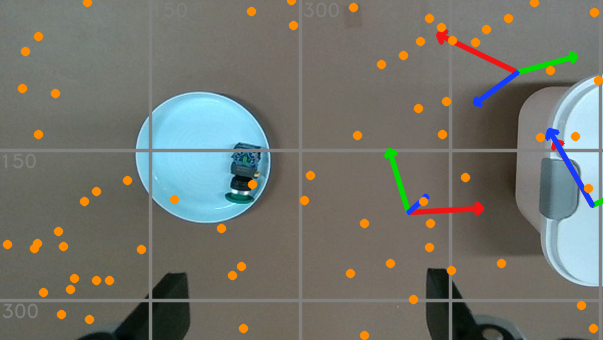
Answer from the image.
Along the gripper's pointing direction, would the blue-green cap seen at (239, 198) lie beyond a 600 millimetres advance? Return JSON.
{"value": false}
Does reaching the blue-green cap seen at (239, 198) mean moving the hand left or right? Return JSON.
{"value": "left"}
